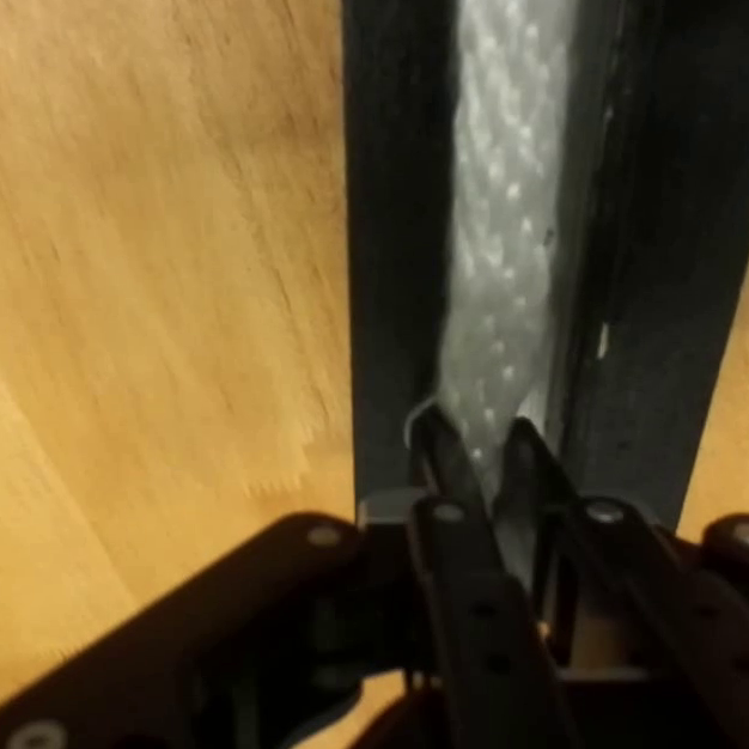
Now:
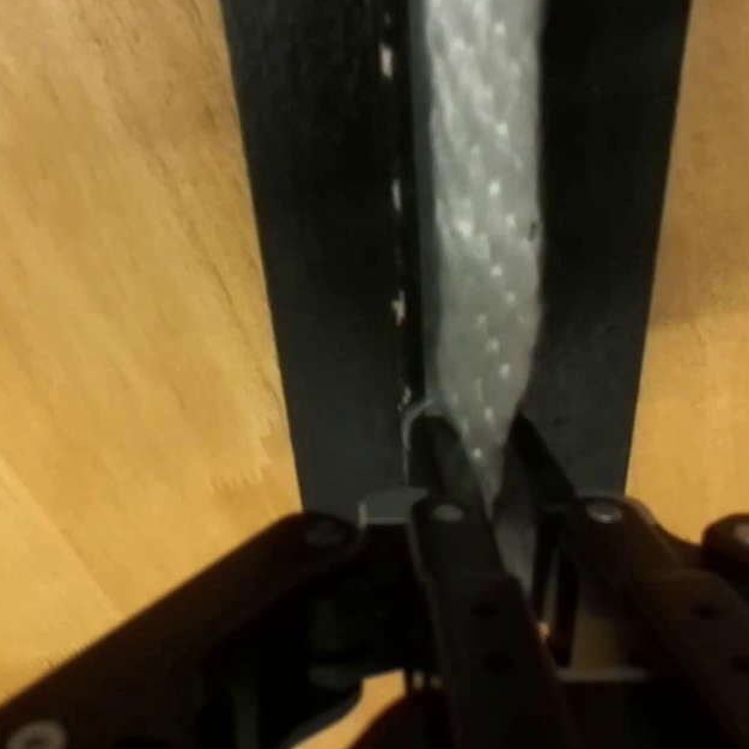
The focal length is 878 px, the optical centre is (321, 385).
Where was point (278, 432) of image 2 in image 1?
[321, 441]
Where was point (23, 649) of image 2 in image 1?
[38, 640]
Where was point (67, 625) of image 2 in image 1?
[86, 619]
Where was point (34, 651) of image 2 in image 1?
[49, 643]
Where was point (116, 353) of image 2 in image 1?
[168, 351]
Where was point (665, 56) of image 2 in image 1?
out of view
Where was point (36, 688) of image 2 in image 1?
on the gripper
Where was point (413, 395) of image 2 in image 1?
moved
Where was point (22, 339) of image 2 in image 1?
[75, 330]
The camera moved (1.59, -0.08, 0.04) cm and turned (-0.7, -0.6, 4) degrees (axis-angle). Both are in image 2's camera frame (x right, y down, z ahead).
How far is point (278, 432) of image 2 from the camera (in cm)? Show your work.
Match in image 1: (321, 441)
Lens distortion: small
Without the rotation = (321, 441) rotated by (0.7, 0.6, -4) degrees = (334, 430)
Shift in x = 334 - 278 = 56 px
Pixels from centre = 334 - 321 = 13 px
Depth = (focal length * move right - pixels from centre * move ahead) / shift = (878 * 1.59 - 13 * 0.04) / 56 = (1396.02 - 0.52) / 56 = 1395.5 / 56 = 24.9 cm
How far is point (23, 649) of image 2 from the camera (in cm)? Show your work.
Match in image 1: (38, 640)
Lens distortion: small
Without the rotation = (38, 640) rotated by (0.7, 0.6, -4) degrees = (67, 646)
Shift in x = 67 - 23 = 44 px
Pixels from centre = 67 - 321 = -254 px
Depth = (focal length * move right - pixels from centre * move ahead) / shift = (878 * 1.59 - (-254) * 0.04) / 44 = (1396.02 - (-10.16)) / 44 = 1406.18 / 44 = 32.0 cm
